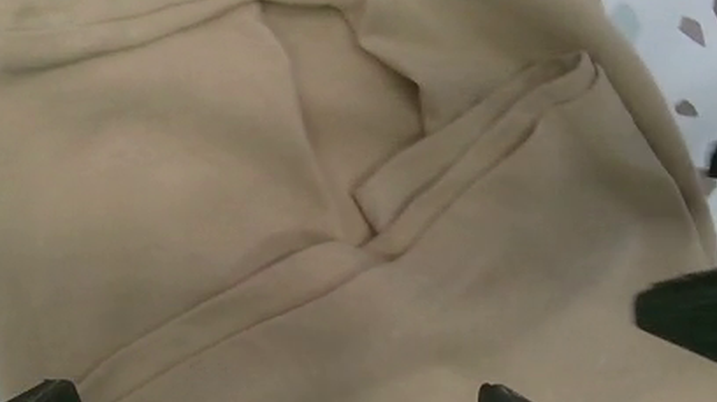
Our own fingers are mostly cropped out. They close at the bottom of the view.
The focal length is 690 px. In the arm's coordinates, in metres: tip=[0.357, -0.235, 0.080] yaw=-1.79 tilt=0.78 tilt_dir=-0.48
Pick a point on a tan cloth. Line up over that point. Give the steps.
Tan cloth: pixel (285, 151)
Where the gripper would land: (230, 343)
Gap right in the picture ≈ 0.018 m
Gap up in the picture ≈ 0.058 m
Picture right, in the arm's axes = (cos(yaw), sin(yaw)) = (cos(-1.79), sin(-1.79)) = (-0.217, -0.976)
Picture up, in the arm's axes = (-sin(yaw), cos(yaw)) = (0.976, -0.217)
Move = gap right * picture right + gap up * picture up = 0.018 * (-0.217, -0.976) + 0.058 * (0.976, -0.217) = (0.053, -0.030) m
Target = tip + move = (0.357, -0.235) + (0.053, -0.030) = (0.410, -0.265) m
Length of the move = sqrt(0.053^2 + (-0.030)^2) = 0.061 m
Lined up already (within 0.02 m)? 0.061 >= 0.02, so no
